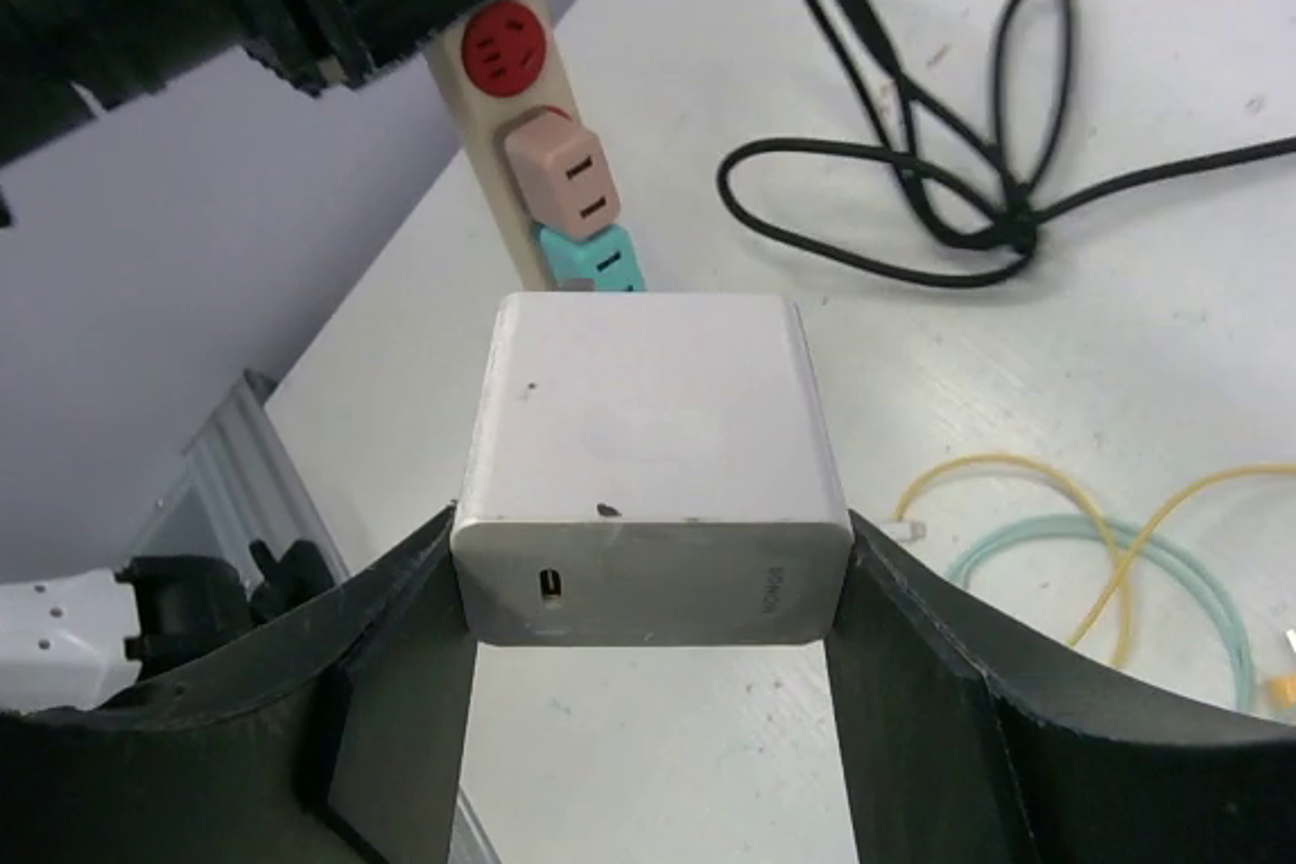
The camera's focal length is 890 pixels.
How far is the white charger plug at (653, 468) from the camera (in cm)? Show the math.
Physical size: about 5.2 cm
Edge pixels: (469, 468), (835, 468)
Size in pixels = 835 - 469 = 366 px
Distance = focal length * physical size / size in pixels = 890 * 5.2 / 366 = 12.6 cm
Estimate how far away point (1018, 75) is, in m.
0.469
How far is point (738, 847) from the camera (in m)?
0.422
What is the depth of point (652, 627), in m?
0.128
